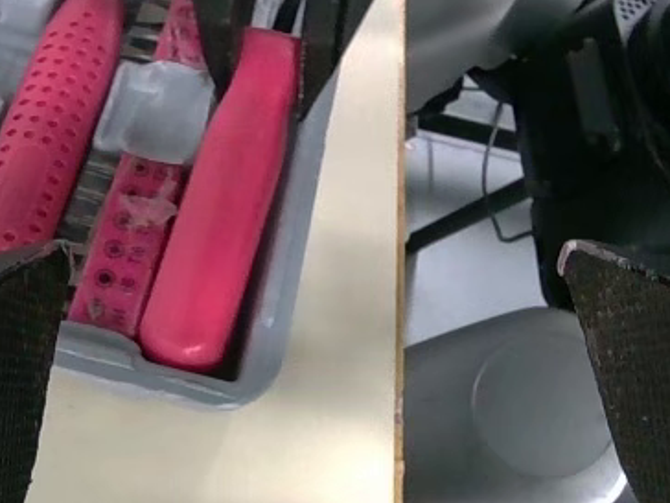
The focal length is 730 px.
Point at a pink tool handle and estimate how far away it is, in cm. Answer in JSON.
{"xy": [201, 282], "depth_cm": 16.3}
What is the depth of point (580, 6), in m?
0.359
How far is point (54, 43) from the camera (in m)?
0.193
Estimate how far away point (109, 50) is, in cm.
20.0
